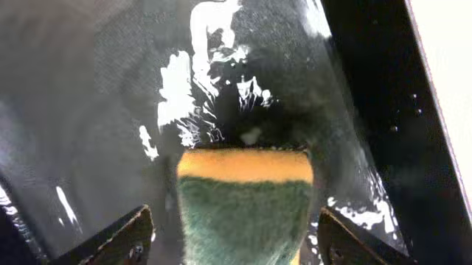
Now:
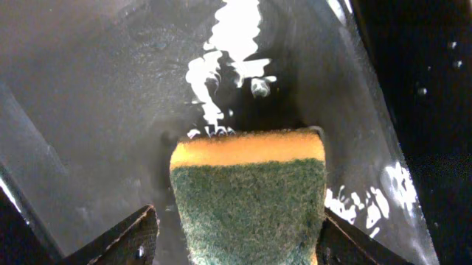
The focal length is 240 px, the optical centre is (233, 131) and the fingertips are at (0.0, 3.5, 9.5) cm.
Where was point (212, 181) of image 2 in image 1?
[213, 194]
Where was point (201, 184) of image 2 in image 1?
[204, 195]
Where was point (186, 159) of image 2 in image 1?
[192, 169]
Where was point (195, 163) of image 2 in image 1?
[200, 175]
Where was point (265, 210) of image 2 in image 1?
[258, 225]
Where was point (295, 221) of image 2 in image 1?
[283, 236]
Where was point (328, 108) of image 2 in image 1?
[317, 132]
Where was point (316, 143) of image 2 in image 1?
[305, 166]
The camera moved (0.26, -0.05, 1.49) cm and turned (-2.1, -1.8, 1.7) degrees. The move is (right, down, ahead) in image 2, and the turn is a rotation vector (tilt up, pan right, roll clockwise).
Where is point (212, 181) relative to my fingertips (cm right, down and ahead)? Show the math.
Same point in image 1: (213, 194)
Lens distortion: small
With the camera's turn undone = (213, 194) rotated by (2.1, 1.8, -1.7) degrees = (222, 185)
Parallax in x = 222 - 212 = 10 px
Pixels from centre = 222 - 233 = -11 px
Depth = (focal length · move right - pixels from centre · move ahead) / parallax = (240 · 0.26 - (-11) · 1.49) / 10 = (62.4 - (-16.39)) / 10 = 78.79 / 10 = 7.9 cm
Right of the camera = (x - centre x) · depth / focal length = (212 - 233) · 7.9 / 240 = -0.7 cm
Down from the camera = (y - centre y) · depth / focal length = (181 - 131) · 7.9 / 240 = 1.6 cm
From the fingertips = (right, down, depth) - fingertips = (-0.7, 1.6, 7.9) - (0.0, 3.5, 9.5) = (-0.7, -1.9, -1.6) cm
Between the fingers? no
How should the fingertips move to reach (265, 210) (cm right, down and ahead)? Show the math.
Same point in image 1: (258, 225)
Lens distortion: small
With the camera's turn undone = (258, 225) rotated by (2.1, 1.8, -1.7) degrees = (268, 214)
Parallax in y = 214 - 210 = 4 px, too small to triangulate
Depth ≈ 8.3 cm
Right of the camera = (x - centre x) · depth / focal length = (265 - 233) · 8.3 / 240 = 1.1 cm
Down from the camera = (y - centre y) · depth / focal length = (210 - 131) · 8.3 / 240 = 2.7 cm
From the fingertips = (right, down, depth) - fingertips = (1.1, 2.7, 8.3) - (0.0, 3.5, 9.5) = (1.1, -0.8, -1.2) cm
Between the fingers? maybe
